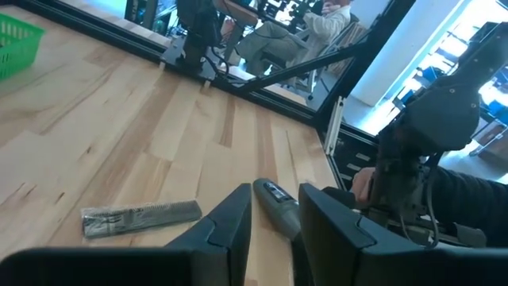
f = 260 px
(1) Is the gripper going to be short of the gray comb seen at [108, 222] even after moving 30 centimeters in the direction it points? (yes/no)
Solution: No.
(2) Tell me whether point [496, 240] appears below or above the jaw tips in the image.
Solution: Below.
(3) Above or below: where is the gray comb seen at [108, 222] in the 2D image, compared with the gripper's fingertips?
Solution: Below.
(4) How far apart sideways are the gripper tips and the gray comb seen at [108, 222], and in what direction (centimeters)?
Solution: 16.6 left
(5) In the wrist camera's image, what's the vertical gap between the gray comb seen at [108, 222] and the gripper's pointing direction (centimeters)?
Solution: 11.2 down
